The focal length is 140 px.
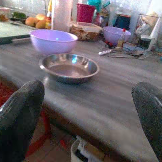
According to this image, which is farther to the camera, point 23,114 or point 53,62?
point 53,62

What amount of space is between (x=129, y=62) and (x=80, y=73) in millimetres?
216

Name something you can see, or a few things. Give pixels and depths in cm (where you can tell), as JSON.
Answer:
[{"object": "steel bowl", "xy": [68, 67], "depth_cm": 33.5}, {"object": "purple bowl", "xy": [53, 40]}]

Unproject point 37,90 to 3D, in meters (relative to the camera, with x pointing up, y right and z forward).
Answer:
(-0.006, -0.028, 0.087)

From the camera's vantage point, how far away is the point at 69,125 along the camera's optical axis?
0.213 metres

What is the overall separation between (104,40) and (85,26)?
0.125 meters

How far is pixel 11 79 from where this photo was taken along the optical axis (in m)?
0.283

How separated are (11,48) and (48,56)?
186 millimetres

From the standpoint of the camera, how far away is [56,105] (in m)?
0.230

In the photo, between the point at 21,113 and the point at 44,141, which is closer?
the point at 21,113

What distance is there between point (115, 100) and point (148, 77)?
0.167m

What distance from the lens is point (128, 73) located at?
37.6 centimetres

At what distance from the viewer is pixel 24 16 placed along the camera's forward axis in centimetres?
82.3

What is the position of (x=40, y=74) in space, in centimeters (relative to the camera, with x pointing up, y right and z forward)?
(1.5, -9.3, 31.0)

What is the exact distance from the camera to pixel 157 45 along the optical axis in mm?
646

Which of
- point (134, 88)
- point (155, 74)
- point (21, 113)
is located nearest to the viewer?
point (21, 113)

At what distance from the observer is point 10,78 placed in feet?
0.940

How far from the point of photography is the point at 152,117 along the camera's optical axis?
75 mm
